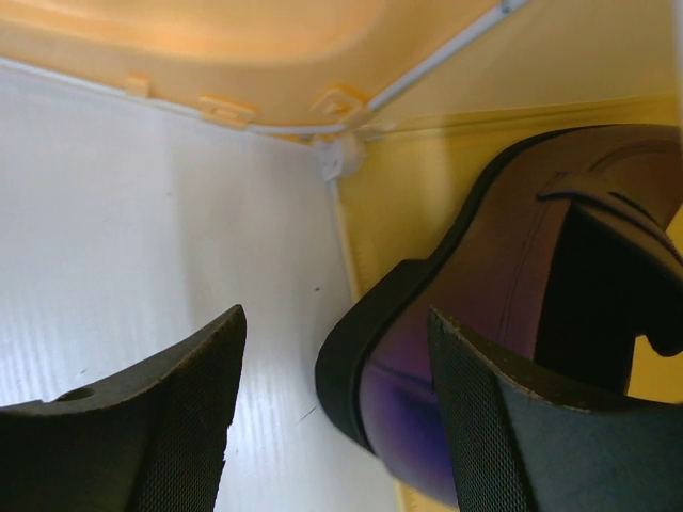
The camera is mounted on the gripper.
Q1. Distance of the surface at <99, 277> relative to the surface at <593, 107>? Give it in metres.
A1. roughly 0.304 metres

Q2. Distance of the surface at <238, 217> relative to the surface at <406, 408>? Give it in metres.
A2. roughly 0.112 metres

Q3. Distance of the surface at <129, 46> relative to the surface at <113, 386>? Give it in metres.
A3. roughly 0.120 metres

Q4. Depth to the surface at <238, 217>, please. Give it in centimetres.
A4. roughly 19.7 centimetres

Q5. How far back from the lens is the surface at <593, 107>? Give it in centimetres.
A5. roughly 27.1 centimetres

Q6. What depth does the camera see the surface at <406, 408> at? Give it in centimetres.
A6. roughly 15.2 centimetres

